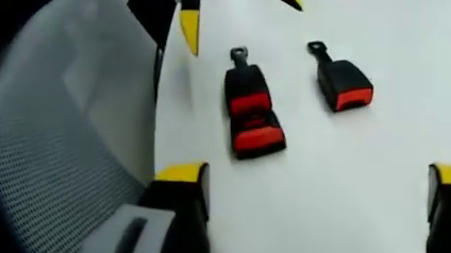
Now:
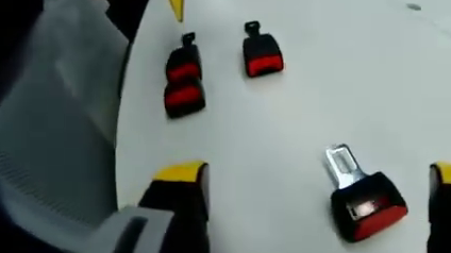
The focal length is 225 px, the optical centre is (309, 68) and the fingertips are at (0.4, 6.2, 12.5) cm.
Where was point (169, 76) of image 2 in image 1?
[230, 107]
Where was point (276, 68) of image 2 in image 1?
[363, 102]
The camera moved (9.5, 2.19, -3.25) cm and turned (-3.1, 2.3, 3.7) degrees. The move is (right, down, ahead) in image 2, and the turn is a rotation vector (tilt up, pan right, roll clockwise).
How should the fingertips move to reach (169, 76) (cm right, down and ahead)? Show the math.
In image 1: (230, 107)
Lens distortion: too large to triangulate
Depth: about 25.4 cm
Right of the camera: about -18.3 cm
Down from the camera: about 0.9 cm
From the fingertips = (right, down, depth) - fingertips = (-18.3, 0.9, 25.4) - (0.4, 6.2, 12.5) = (-18.7, -5.3, 12.9) cm
Is that point where the fingertips would close? no
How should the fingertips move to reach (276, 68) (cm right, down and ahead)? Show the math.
In image 1: (363, 102)
Lens distortion: small
Without the rotation = (363, 102) rotated by (3.1, -2.3, -3.7) degrees = (355, 86)
Parallax in x = 355 - 276 = 79 px
Pixels from centre = 355 - 309 = 46 px
Depth = (focal length * move right - pixels from centre * move ahead) / parallax = (225 * 9.5 - 46 * (-3.25)) / 79 = (2137.5 - (-149.5)) / 79 = 2287 / 79 = 28.9 cm
Right of the camera = (x - centre x) * depth / focal length = (276 - 309) * 28.9 / 225 = -4.2 cm
Down from the camera = (y - centre y) * depth / focal length = (68 - 68) * 28.9 / 225 = 0.0 cm
From the fingertips = (right, down, depth) - fingertips = (-4.2, 0.0, 28.9) - (0.4, 6.2, 12.5) = (-4.6, -6.2, 16.4) cm
Is that point where the fingertips would close? no
